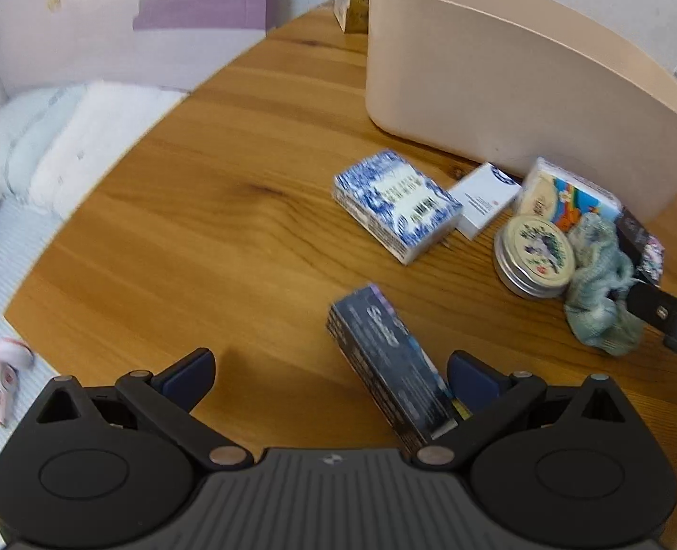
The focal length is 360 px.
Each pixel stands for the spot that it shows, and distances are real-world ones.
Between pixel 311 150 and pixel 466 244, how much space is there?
125 mm

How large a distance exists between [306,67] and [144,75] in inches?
25.85

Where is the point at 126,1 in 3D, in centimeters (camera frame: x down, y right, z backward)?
(-63.6, -49.3, -52.5)

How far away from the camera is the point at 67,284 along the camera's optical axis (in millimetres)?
178

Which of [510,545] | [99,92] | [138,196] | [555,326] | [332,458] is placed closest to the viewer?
[510,545]

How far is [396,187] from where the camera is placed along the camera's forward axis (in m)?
0.20

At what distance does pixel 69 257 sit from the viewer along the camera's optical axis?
0.616ft

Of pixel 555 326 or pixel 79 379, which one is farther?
pixel 555 326

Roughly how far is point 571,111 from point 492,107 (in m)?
0.05

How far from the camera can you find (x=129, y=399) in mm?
75

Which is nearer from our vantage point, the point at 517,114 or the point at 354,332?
the point at 354,332

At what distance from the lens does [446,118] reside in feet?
0.70

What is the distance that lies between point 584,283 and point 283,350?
0.17 meters

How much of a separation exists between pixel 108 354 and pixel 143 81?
846 mm

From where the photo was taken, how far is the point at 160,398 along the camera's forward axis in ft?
0.26

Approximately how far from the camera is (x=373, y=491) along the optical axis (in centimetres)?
5.1

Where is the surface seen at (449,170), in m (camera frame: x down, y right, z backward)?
(-0.075, 0.081, -0.240)

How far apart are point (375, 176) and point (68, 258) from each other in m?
0.21

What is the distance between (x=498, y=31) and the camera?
0.14 meters

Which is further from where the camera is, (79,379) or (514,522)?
(79,379)

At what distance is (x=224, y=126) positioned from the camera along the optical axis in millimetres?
255

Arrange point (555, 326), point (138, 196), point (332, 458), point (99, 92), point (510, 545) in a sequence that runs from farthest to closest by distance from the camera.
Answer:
point (99, 92), point (138, 196), point (555, 326), point (332, 458), point (510, 545)

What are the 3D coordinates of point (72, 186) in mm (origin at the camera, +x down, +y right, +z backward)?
(-198, -604, -620)
